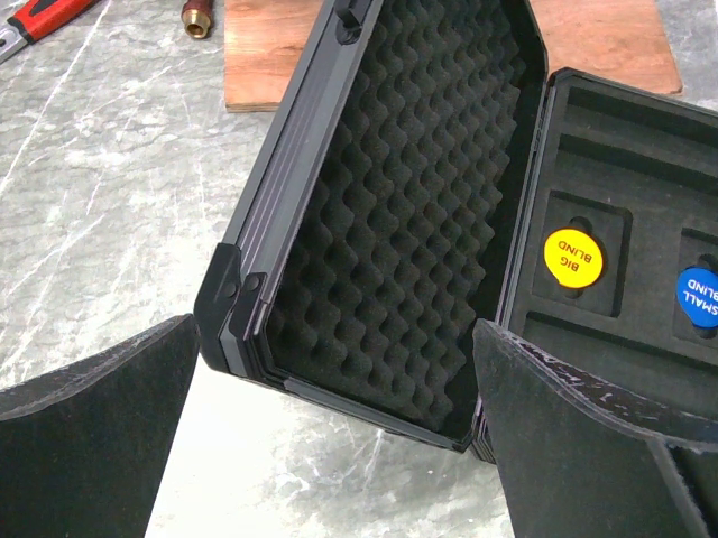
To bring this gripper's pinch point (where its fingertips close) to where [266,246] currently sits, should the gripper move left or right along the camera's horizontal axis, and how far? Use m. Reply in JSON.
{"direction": "left", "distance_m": 0.028}

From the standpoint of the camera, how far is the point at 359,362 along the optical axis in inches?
9.79

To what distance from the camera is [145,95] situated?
437mm

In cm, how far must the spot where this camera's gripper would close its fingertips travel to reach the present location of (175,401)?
4.9

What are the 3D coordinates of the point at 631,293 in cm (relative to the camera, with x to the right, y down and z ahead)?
(20.1, 1.8, 35.7)

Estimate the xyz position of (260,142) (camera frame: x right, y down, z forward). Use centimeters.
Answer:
(-8.8, -11.3, 43.2)

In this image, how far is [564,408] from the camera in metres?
0.085

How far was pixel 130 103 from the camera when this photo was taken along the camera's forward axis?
0.434 meters

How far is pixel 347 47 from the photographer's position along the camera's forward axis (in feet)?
0.702

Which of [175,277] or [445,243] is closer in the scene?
[445,243]

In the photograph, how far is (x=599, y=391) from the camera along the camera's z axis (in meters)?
0.090

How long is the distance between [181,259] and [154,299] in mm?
39

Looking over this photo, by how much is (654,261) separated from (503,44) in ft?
0.670

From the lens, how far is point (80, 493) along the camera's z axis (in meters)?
0.085

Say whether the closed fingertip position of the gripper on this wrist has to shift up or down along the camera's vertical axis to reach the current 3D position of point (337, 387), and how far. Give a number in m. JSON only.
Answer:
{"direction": "down", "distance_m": 0.039}

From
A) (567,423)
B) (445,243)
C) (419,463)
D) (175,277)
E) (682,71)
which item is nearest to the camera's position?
(567,423)

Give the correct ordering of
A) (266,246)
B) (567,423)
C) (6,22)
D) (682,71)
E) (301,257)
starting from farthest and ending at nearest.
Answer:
1. (682,71)
2. (6,22)
3. (301,257)
4. (266,246)
5. (567,423)

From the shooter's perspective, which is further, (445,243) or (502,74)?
(502,74)

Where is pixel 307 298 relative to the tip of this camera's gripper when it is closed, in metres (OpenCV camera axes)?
(-0.015, -0.005, 0.069)

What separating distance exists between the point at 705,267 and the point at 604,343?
11.1 cm

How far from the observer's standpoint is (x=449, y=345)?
0.320 m

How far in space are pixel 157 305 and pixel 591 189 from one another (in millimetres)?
355

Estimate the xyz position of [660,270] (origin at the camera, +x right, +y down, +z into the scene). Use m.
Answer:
(0.226, 0.001, 0.364)

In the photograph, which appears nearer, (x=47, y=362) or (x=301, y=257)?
(x=301, y=257)

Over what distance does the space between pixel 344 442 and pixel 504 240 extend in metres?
0.192

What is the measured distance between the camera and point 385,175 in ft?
0.867

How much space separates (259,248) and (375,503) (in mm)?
248
